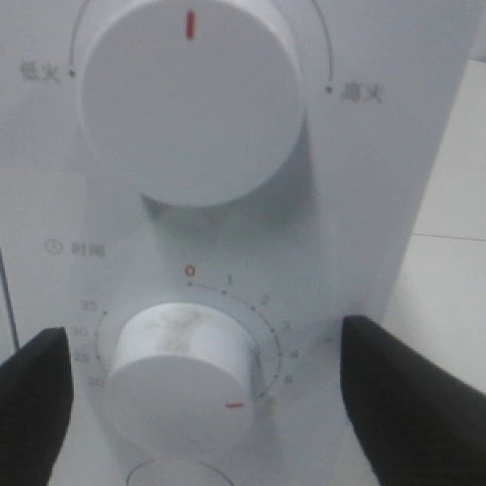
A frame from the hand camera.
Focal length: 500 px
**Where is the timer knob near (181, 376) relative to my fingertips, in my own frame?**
Left 0.5 cm / down 0.0 cm / back 0.7 cm

